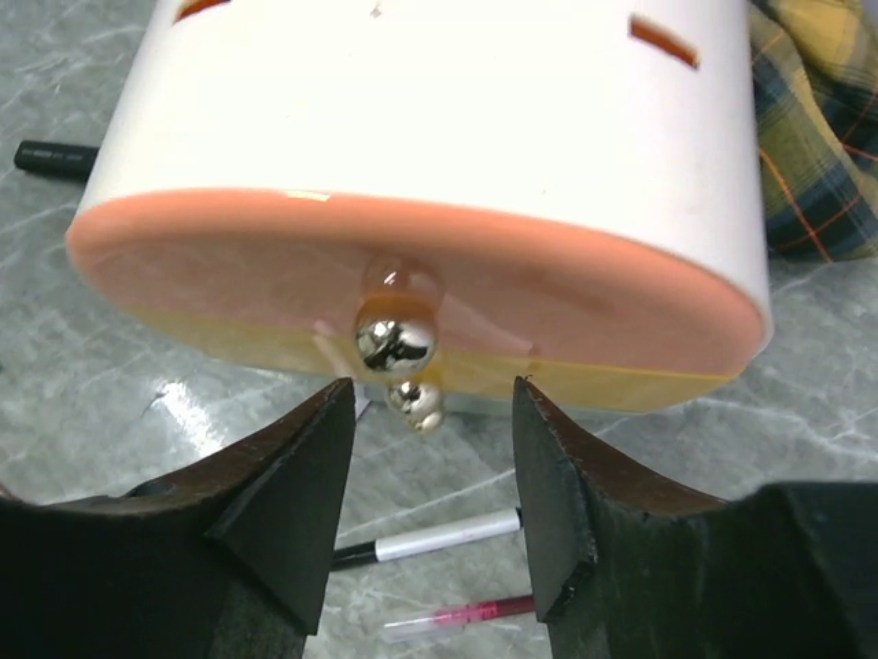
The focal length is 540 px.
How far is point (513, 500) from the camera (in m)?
0.33
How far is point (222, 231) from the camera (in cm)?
11.4
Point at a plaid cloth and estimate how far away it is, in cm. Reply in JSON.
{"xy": [815, 47], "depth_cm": 36.6}
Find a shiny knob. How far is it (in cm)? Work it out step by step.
Position in the image: (394, 349)
Edge pixels: (357, 348), (435, 348)
Span in the image = 435 - 357 = 78 px
Actual span ≈ 2.0 cm
Depth = focal length × actual span / span in the image = 540 × 2.0 / 78 = 13.8 cm
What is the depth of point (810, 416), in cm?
34.4
